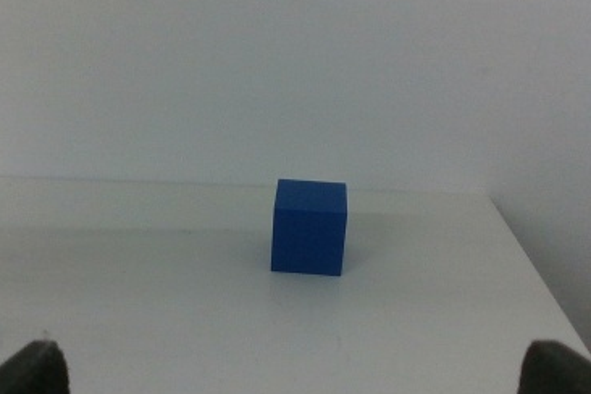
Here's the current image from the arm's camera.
What's the blue cube's width, in m?

0.048 m

Give me the range from the camera to the blue cube. Give it in m.

0.495 m

